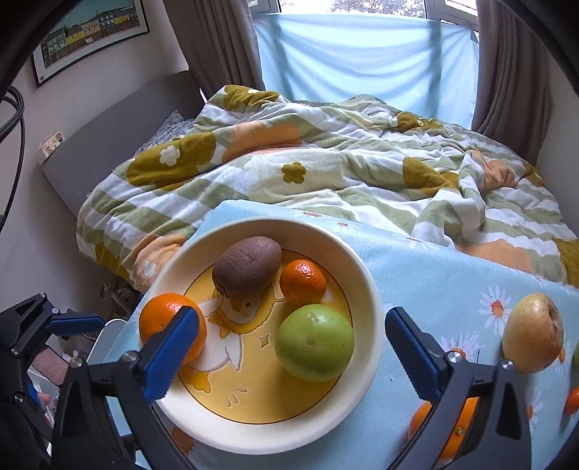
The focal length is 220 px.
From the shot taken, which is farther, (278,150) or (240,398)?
(278,150)

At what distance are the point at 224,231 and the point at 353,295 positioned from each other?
0.442ft

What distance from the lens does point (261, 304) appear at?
189 millimetres

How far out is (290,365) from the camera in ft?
0.389

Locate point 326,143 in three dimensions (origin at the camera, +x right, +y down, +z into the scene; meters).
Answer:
(0.121, -0.345, 0.678)

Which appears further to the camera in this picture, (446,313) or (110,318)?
(110,318)

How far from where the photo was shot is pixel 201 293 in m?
0.204

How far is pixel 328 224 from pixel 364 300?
11.3cm

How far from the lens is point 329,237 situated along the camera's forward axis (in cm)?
18.5

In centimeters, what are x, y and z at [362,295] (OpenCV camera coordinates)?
(5.4, 3.6, 15.7)

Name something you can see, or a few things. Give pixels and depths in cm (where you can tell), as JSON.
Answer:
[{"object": "yellow-brown pear-like fruit", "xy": [532, 332]}, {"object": "plate", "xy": [372, 307], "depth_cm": 14.3}, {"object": "orange fruit", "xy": [454, 439]}]

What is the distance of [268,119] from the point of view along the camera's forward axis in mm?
669

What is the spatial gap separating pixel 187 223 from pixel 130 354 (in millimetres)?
563

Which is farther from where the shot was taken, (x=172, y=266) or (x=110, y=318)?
(x=110, y=318)

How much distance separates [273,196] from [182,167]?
0.353 metres

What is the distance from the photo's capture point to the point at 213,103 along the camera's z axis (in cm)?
78.5

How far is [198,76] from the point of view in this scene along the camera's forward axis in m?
1.025

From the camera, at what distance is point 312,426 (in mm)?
103
